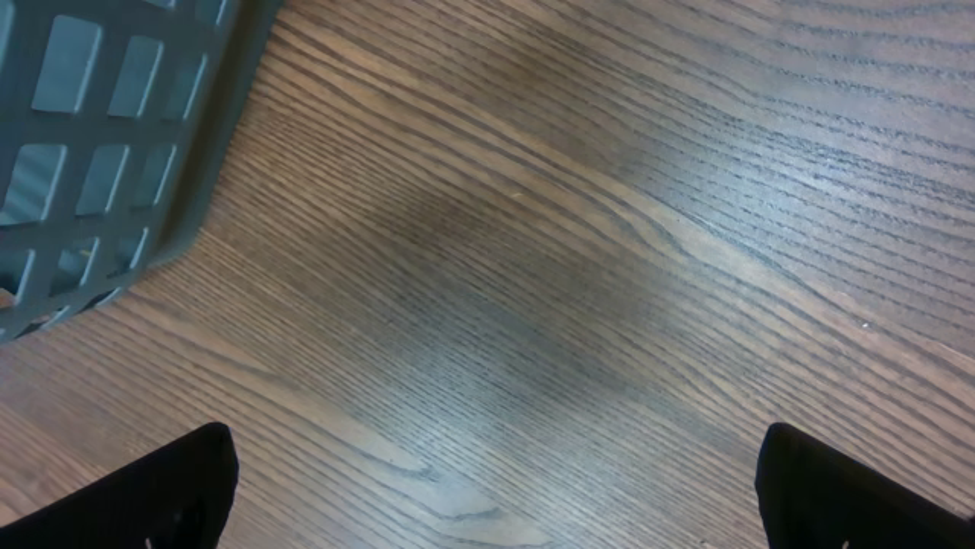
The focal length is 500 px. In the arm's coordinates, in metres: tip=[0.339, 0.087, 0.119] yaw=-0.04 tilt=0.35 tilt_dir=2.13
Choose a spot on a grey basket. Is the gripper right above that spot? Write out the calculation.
Grey basket: pixel (116, 185)
Going straight down, the gripper lands at: (545, 306)
Gap right in the image ≈ -0.141 m
Gap up in the image ≈ 0.050 m
Image right, in the arm's axes = (cos(yaw), sin(yaw)) = (cos(-0.04), sin(-0.04)) = (0.999, -0.040)
Image up, in the arm's axes = (-sin(yaw), cos(yaw)) = (0.040, 0.999)
Move = gap right * image right + gap up * image up = -0.141 * (0.999, -0.040) + 0.050 * (0.040, 0.999) = (-0.139, 0.056) m
Goal = tip + move = (0.339, 0.087) + (-0.139, 0.056) = (0.200, 0.143) m
Distance to move = sqrt((-0.139)^2 + 0.056^2) = 0.150 m
Lined up (within 0.02 m)? 0.150 >= 0.02, so no
